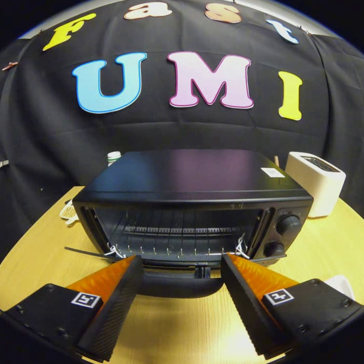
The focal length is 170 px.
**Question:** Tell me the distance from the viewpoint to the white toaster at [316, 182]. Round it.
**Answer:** 14 inches

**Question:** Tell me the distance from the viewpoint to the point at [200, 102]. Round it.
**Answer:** 25 inches

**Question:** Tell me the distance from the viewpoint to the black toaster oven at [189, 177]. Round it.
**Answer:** 10 inches

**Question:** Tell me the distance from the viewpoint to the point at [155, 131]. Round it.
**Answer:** 27 inches

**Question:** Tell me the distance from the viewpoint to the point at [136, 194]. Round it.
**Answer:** 8 inches

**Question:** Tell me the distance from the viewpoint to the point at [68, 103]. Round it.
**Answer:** 22 inches

